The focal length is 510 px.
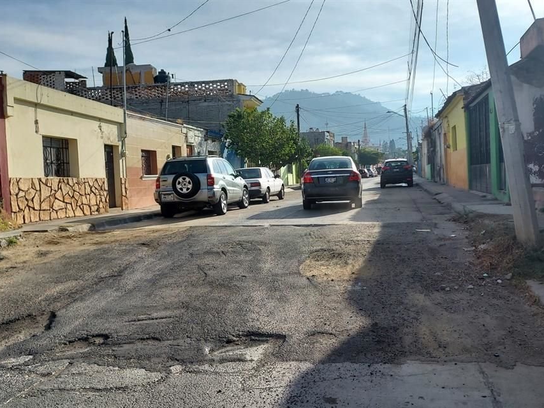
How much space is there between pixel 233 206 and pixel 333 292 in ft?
43.4

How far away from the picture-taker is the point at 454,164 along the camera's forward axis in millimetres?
25160

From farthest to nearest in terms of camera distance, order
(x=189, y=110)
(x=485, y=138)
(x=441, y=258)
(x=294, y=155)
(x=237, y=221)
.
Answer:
(x=294, y=155) → (x=189, y=110) → (x=485, y=138) → (x=237, y=221) → (x=441, y=258)

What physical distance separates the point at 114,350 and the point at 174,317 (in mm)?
808

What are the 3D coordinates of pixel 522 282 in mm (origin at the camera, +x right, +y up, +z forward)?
(2606, -819, 5374)

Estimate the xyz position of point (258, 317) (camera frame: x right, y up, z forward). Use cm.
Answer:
(-12, -105, 468)

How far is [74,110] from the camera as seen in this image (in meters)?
14.7

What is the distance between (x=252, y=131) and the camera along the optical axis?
95.3ft

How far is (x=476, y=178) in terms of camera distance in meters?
19.0

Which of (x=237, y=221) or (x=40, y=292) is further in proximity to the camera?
(x=237, y=221)

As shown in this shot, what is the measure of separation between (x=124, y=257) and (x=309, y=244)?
113 inches

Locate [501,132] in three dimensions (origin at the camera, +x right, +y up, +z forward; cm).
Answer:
(278, 87, 626)

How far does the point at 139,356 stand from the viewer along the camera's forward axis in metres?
3.87

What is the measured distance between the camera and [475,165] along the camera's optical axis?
19138 millimetres

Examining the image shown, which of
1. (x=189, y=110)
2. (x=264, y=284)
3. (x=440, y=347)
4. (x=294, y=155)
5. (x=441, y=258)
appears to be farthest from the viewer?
(x=294, y=155)

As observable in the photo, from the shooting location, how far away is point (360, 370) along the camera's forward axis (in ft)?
11.6

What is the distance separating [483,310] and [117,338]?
3297 mm

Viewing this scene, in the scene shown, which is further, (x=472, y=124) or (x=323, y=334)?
(x=472, y=124)

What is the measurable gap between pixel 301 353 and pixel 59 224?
9.48 m

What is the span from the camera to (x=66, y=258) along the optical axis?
7.82m

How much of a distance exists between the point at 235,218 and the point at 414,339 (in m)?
8.96

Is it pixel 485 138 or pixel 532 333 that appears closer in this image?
pixel 532 333

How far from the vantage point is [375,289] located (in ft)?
18.2
